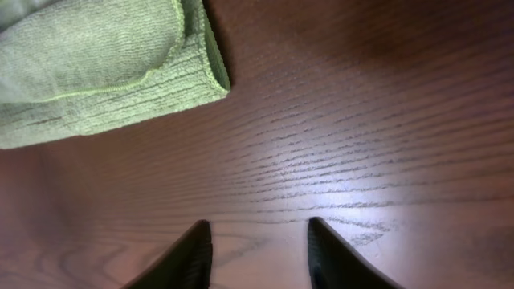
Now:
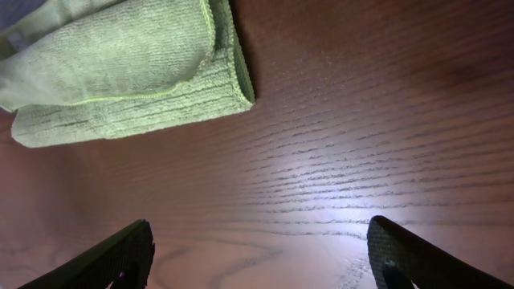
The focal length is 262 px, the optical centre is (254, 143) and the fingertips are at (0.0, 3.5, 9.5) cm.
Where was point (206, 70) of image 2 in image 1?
[177, 57]
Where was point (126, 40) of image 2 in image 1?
[94, 30]
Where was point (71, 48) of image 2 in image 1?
[36, 41]
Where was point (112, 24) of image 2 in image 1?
[77, 13]
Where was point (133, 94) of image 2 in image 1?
[105, 87]
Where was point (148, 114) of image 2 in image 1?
[123, 107]
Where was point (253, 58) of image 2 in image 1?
[226, 43]
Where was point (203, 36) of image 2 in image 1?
[172, 22]
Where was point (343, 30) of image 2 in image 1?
[315, 10]
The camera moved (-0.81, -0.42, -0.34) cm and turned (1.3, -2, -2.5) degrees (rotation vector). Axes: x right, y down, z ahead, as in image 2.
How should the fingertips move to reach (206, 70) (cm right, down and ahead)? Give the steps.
In image 1: (177, 57)
Lens distortion: small
With the camera's turn undone = (177, 57) rotated by (-1.3, 2, 2.5) degrees = (191, 61)
Disparity in x = 191 - 206 = -15 px
Pixels from centre = 191 - 254 = -63 px
Depth = (focal length * move right - pixels from centre * move ahead) / disparity = (262 * (-0.81) - (-63) * (-0.34)) / (-15) = (-212.22 - 21.42) / (-15) = -233.64 / (-15) = 15.6 cm
Right of the camera = (x - centre x) * depth / focal length = (206 - 254) * 15.6 / 262 = -2.9 cm
Down from the camera = (y - centre y) * depth / focal length = (70 - 143) * 15.6 / 262 = -4.3 cm
Offset = (right, down, depth) - fingertips = (-2.9, -4.3, 15.6) - (0.0, 3.5, 9.5) = (-2.9, -7.8, 6.1) cm
Would the fingertips close on that exact spot? no
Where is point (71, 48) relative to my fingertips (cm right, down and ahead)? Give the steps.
In image 1: (36, 41)
Lens distortion: small
With the camera's turn undone = (36, 41) rotated by (-1.3, 2, 2.5) degrees = (57, 42)
Disparity in x = 57 - 71 = -14 px
Pixels from centre = 57 - 254 = -197 px
Depth = (focal length * move right - pixels from centre * move ahead) / disparity = (262 * (-0.81) - (-197) * (-0.34)) / (-14) = (-212.22 - 66.98) / (-14) = -279.2 / (-14) = 19.9 cm
Right of the camera ≈ -14.2 cm
Down from the camera ≈ -7.3 cm
Offset = (right, down, depth) - fingertips = (-14.2, -7.3, 19.9) - (0.0, 3.5, 9.5) = (-14.2, -10.8, 10.4) cm
Would the fingertips close on that exact spot? no
